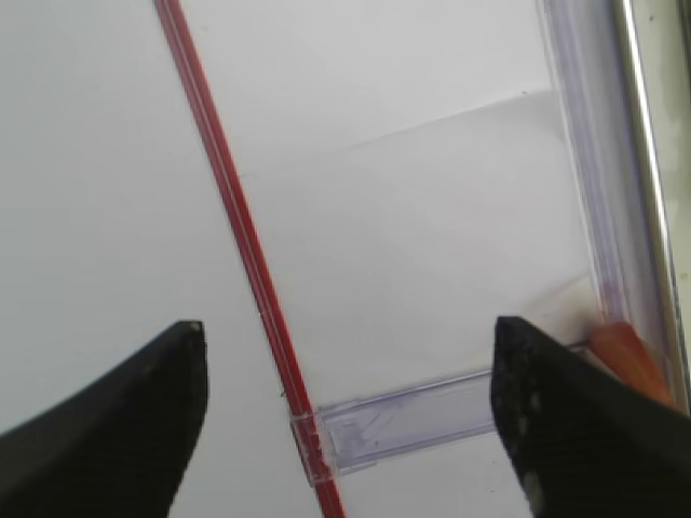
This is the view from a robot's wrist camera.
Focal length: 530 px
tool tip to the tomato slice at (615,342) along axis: 3.5 in
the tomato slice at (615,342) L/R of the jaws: right
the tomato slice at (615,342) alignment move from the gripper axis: right 4.5 in, down 2.2 in
